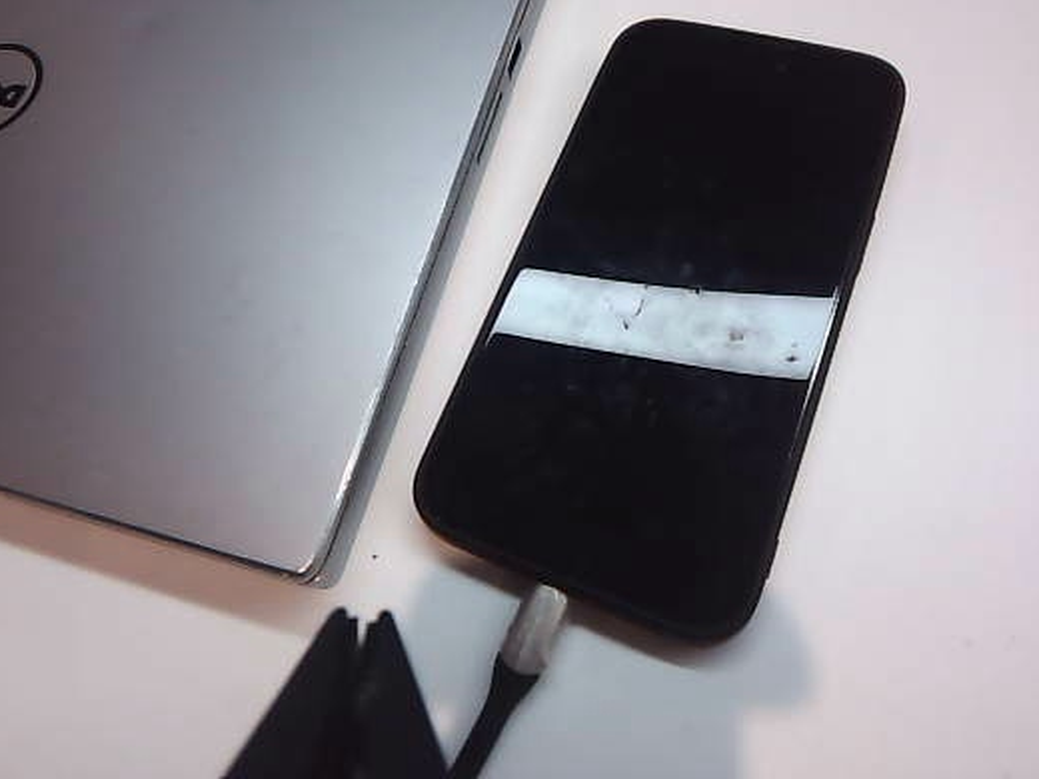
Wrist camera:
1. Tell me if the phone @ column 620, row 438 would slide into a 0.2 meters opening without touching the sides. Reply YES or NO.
YES.
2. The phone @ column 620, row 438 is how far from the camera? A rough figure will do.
21 centimeters.
